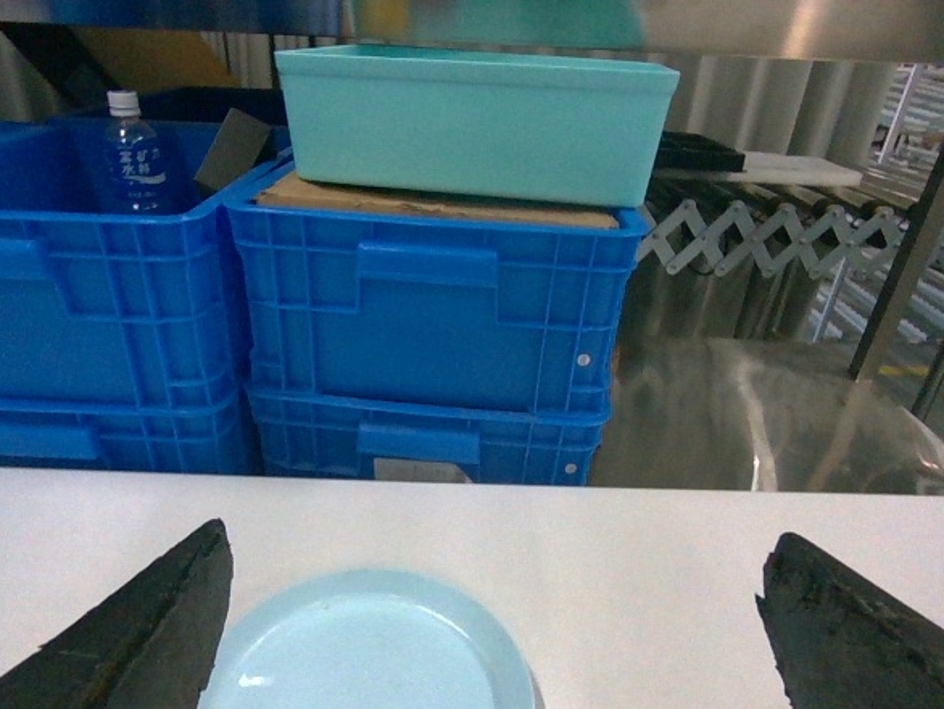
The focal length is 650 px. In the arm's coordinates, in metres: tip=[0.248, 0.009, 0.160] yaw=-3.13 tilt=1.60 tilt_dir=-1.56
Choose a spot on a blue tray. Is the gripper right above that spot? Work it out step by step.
Blue tray: pixel (364, 677)
Going straight down, the gripper lands: below the picture
Offset right in the picture ≈ -0.049 m
Offset up in the picture ≈ 0.171 m
Picture right, in the arm's axes = (cos(yaw), sin(yaw)) = (cos(-3.13), sin(-3.13)) = (-1.000, -0.012)
Picture up, in the arm's axes = (-sin(yaw), cos(yaw)) = (0.012, -1.000)
Move = offset right × picture right + offset up × picture up = -0.049 × (-1.000, -0.012) + 0.171 × (0.012, -1.000) = (0.051, -0.170) m
Target = tip + move = (0.248, 0.009) + (0.051, -0.170) = (0.299, -0.161) m
Length of the move = √(0.051² + (-0.170)²) = 0.177 m
Lined up (within 0.02 m)? 0.177 ≥ 0.02, so no
